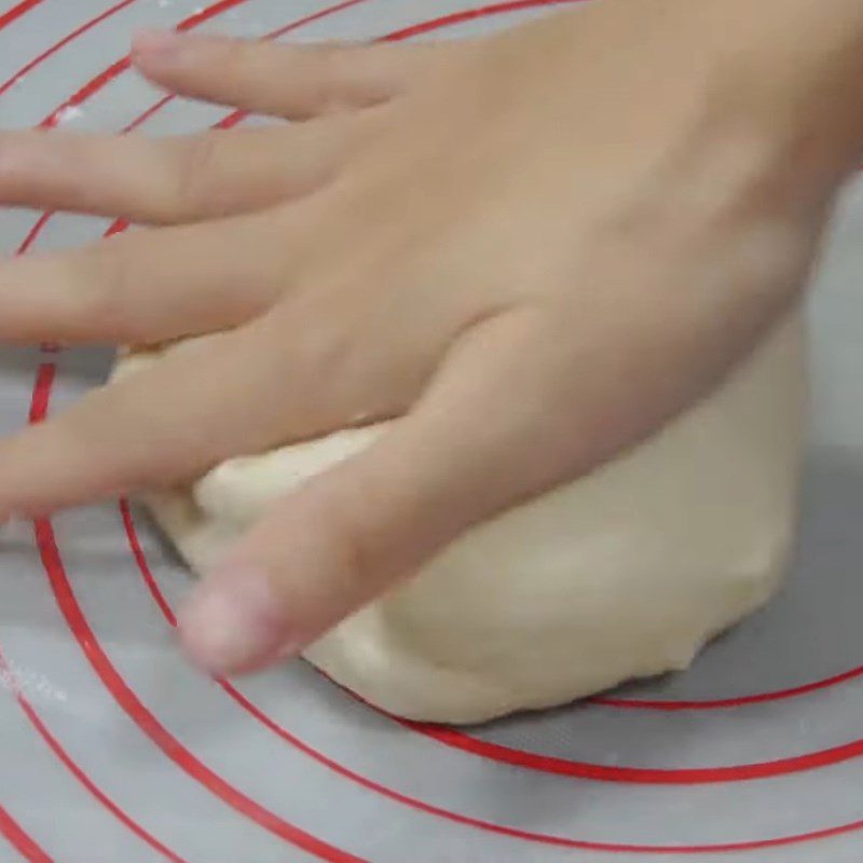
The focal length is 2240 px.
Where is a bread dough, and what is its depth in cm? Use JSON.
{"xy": [558, 560], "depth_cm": 41.5}
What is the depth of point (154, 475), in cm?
41.9
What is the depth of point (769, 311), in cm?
39.8
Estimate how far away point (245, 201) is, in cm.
46.1
